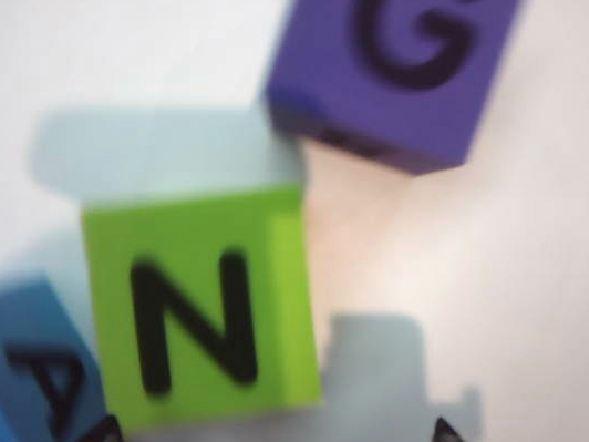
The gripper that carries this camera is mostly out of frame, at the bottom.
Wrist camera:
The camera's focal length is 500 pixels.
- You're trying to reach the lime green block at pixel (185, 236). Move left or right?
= left
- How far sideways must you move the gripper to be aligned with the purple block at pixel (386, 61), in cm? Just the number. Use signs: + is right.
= 2
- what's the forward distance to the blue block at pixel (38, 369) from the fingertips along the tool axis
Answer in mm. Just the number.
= 34
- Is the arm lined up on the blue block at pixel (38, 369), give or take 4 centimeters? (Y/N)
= N.
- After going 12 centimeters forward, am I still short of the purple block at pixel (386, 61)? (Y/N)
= N.
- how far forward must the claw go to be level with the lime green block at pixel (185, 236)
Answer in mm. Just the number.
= 34
